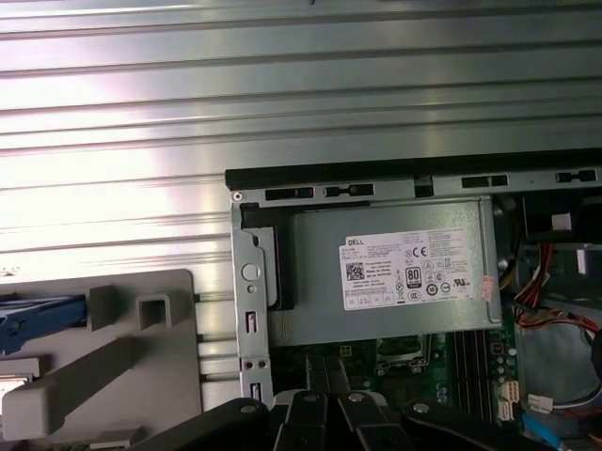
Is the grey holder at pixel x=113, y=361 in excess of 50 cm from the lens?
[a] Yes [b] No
b

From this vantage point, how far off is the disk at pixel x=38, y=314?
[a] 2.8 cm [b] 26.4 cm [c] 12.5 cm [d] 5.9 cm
b

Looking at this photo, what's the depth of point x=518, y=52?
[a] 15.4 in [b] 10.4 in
a

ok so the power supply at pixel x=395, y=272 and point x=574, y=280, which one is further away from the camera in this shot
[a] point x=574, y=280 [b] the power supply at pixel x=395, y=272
a

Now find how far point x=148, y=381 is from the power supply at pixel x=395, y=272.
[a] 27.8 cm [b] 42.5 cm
a

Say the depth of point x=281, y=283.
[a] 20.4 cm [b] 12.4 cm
a

